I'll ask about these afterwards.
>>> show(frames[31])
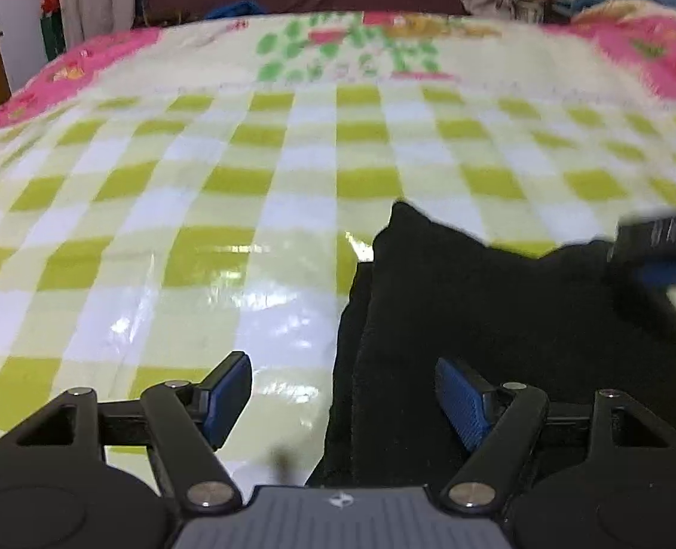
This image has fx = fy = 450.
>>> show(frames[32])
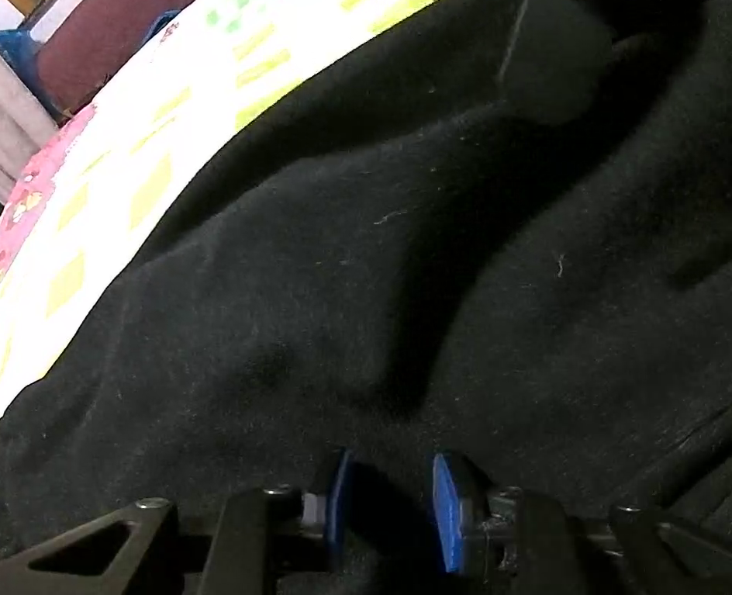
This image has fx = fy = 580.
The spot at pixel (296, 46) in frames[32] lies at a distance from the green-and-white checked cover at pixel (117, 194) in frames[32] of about 0.185 m.
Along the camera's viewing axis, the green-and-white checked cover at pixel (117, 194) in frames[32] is 0.433 m out.
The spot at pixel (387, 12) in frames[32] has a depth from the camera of 0.358 m.
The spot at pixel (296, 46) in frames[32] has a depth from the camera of 0.434 m.
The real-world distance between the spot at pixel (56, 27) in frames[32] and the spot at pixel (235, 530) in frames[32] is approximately 2.546 m.
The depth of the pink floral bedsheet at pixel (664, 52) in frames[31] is 0.678 m.
